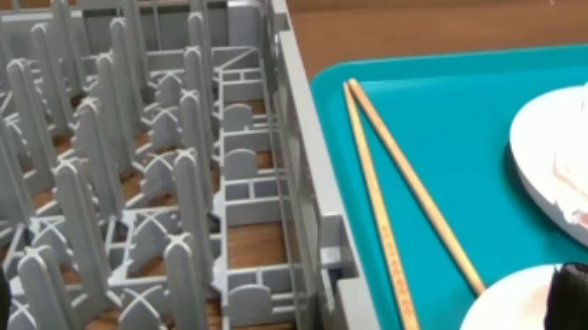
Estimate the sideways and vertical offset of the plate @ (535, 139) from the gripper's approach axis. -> 6.7in to the right; 4.9in down
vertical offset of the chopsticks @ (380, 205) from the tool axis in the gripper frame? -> 5.6in down
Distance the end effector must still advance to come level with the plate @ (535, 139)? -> about 9.8in
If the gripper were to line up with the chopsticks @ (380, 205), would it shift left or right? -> right
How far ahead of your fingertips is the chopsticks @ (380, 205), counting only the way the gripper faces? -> about 7.9in
